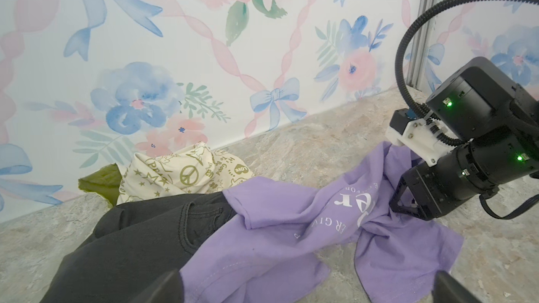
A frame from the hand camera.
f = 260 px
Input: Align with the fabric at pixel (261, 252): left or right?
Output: Going by the photo, left.
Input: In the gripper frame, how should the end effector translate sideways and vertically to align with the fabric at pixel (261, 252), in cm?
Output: The gripper should go 4.3 centimetres left and 13.1 centimetres down.
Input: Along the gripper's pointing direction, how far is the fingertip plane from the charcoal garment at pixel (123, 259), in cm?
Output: 14.6 centimetres from the fingertips.
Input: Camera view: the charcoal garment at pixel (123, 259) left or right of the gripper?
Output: My answer: left.
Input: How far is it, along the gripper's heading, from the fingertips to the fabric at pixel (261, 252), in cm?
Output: 12.8 centimetres or so.
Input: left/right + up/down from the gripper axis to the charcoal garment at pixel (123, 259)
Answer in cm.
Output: You'd move 20.7 centimetres left and 16.1 centimetres down.
